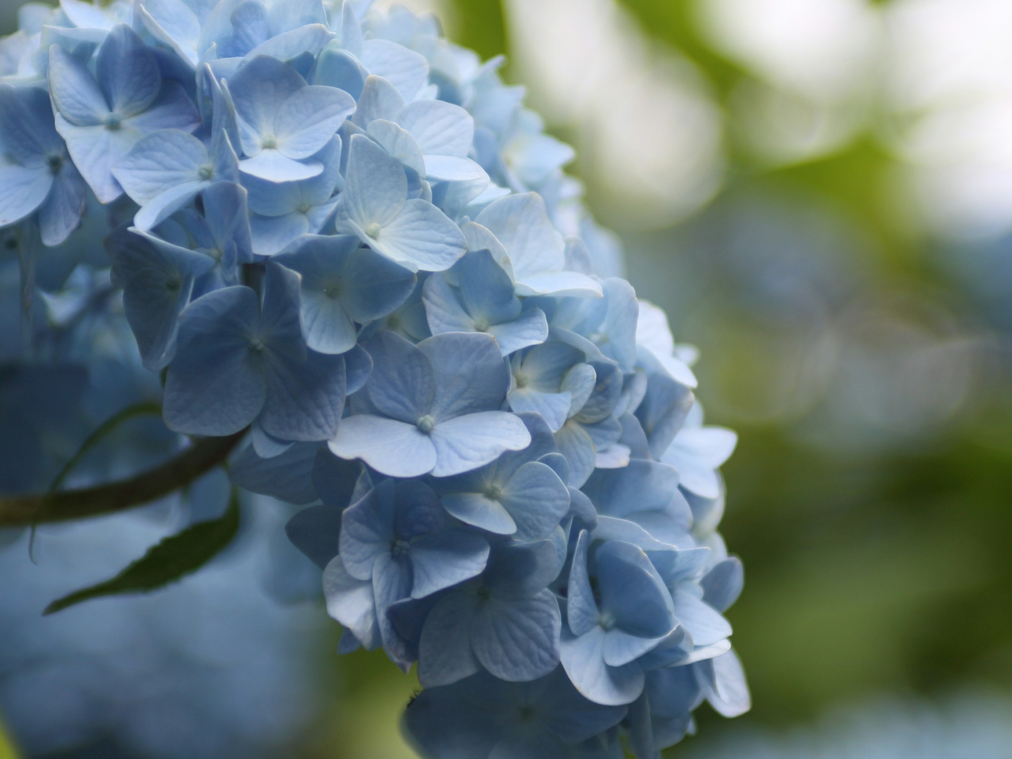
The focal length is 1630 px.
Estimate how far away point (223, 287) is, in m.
0.24
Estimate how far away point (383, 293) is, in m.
0.25
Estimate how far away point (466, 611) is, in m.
0.25
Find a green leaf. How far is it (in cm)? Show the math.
Position in the image: (164, 560)
Endpoints: (45, 615), (236, 524)
Size in the image = √((236 - 45)² + (615 - 524)²) = 212 px
Real size ≈ 3.5 cm
Distance from the camera = focal length × real size / size in the image = 1630 × 3.5 / 212 = 26.9 cm
